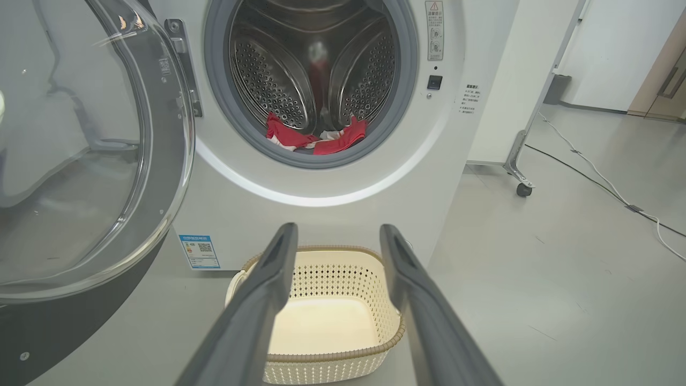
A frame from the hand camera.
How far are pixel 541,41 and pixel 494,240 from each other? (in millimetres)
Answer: Close to 722 mm.
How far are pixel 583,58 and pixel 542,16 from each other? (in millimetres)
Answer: Close to 2072 mm.
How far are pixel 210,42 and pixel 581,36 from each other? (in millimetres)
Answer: Close to 3063 mm.
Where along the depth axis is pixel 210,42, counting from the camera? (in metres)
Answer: 0.358 m.
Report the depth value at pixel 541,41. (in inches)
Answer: About 34.6 in.
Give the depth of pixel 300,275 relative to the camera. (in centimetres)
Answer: Its depth is about 52.9 cm.
